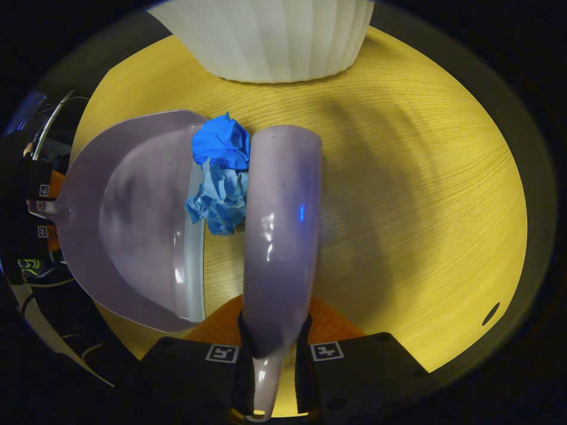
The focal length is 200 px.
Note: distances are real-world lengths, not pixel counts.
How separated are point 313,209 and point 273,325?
2.73 inches

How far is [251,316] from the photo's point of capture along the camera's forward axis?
0.085 meters

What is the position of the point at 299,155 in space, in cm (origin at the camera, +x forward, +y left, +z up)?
(8.5, -0.8, 3.0)

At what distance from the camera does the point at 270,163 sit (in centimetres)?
8.5

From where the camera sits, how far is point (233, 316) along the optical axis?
0.092 m

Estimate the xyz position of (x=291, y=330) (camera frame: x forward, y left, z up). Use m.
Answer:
(0.082, -0.006, -0.070)

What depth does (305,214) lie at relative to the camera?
3.36 inches

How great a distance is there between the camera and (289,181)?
8.4cm

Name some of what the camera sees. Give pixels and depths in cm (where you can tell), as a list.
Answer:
- broom (282, 224): 8.3 cm
- blue paper (221, 174)
- bin (272, 40)

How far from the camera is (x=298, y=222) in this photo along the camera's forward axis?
0.084 metres

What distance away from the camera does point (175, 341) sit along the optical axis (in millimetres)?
56

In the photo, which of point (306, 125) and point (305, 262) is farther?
point (306, 125)

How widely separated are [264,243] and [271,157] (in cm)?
4.5

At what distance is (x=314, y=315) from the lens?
0.094m

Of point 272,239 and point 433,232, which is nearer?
point 272,239

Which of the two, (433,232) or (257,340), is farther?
(433,232)

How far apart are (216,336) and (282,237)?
6.6 centimetres
